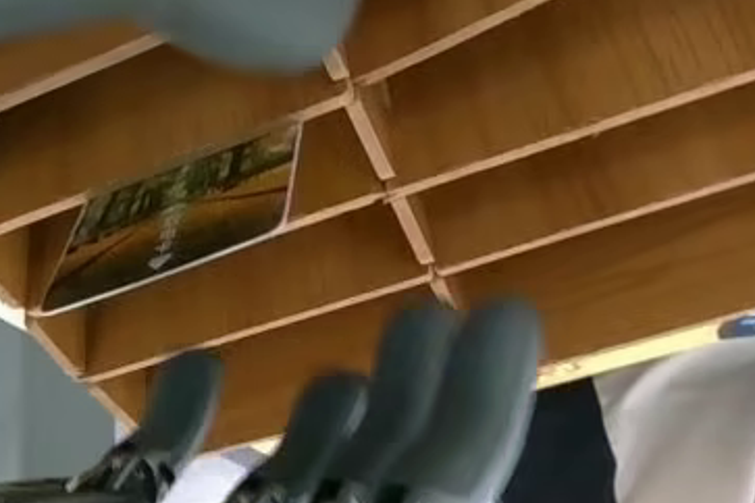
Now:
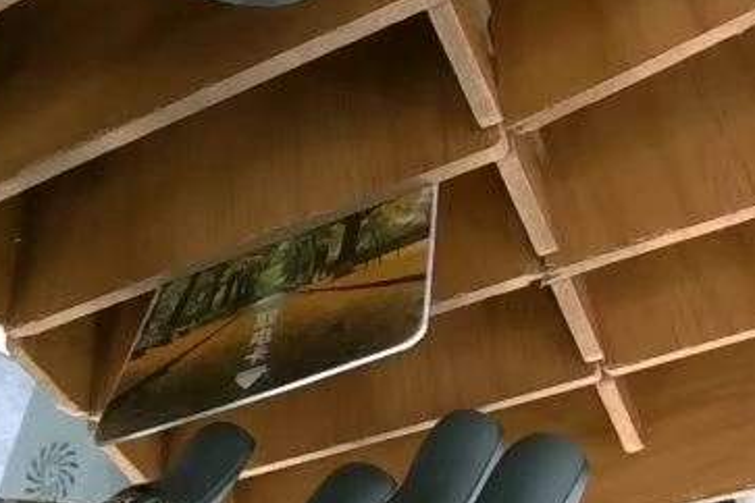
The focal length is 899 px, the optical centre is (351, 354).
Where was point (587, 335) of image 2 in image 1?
[420, 243]
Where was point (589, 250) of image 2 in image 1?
[418, 175]
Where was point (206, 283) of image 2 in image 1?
[125, 198]
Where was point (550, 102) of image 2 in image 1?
[384, 62]
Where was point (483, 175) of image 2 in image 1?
[338, 116]
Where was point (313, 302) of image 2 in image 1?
[206, 209]
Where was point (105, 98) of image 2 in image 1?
[43, 49]
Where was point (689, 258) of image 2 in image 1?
[499, 185]
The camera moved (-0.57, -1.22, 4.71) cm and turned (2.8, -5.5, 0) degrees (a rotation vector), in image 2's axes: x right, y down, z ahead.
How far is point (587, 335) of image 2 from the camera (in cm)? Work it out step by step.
In image 1: (420, 243)
Lens distortion: small
With the camera's turn undone = (420, 243) rotated by (-2.8, 5.5, 0) degrees = (507, 286)
Shift in x = 507 - 587 = -80 px
Pixels from centre = 507 - 351 = 156 px
Depth = (focal length * move right - pixels from centre * move ahead) / shift = (899 * (-0.57) - 156 * 4.71) / (-80) = (-512.43 - 734.76) / (-80) = -1247.19 / (-80) = 15.6 cm
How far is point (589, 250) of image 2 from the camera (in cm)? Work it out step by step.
In image 1: (418, 175)
Lens distortion: small
With the camera's turn undone = (418, 175) rotated by (-2.8, 5.5, 0) degrees = (505, 218)
Shift in x = 505 - 589 = -84 px
Pixels from centre = 505 - 351 = 154 px
Depth = (focal length * move right - pixels from centre * move ahead) / shift = (899 * (-0.57) - 154 * 4.71) / (-84) = (-512.43 - 725.34) / (-84) = -1237.77 / (-84) = 14.7 cm
